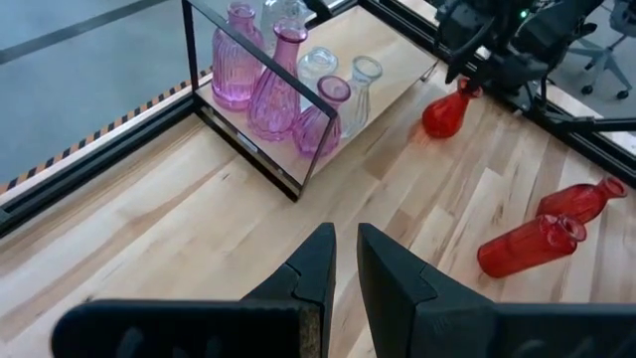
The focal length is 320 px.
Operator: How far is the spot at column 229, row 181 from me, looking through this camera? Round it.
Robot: Looks like 0.43 m.
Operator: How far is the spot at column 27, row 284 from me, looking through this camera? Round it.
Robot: Looks like 0.32 m.
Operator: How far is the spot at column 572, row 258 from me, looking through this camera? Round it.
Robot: Looks like 0.51 m.
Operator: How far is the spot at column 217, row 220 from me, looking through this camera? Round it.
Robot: Looks like 0.40 m.
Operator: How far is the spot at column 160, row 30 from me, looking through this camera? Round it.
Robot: Looks like 1.74 m.
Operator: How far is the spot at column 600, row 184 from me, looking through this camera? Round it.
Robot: Looks like 0.46 m.
